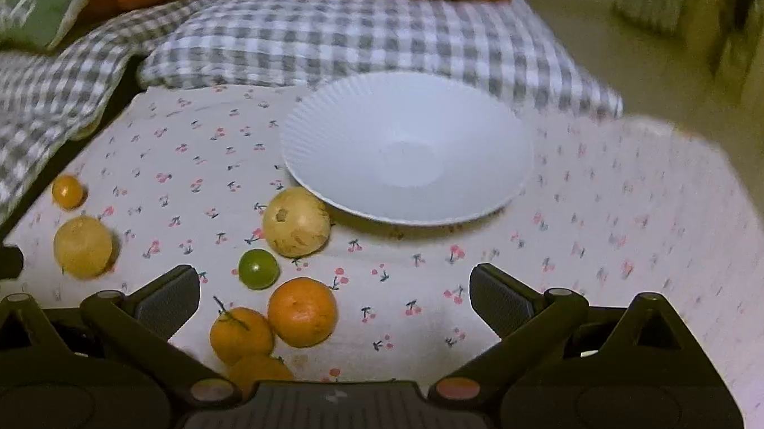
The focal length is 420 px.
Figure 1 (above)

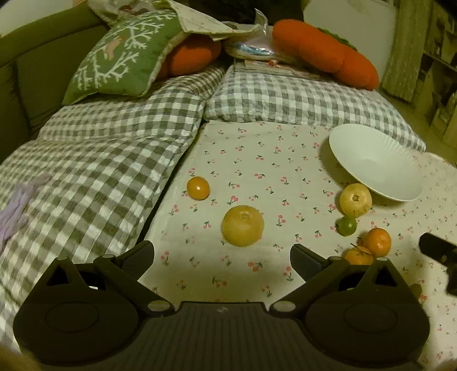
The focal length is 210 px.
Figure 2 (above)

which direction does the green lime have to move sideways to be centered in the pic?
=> left
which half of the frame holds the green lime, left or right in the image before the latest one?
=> left
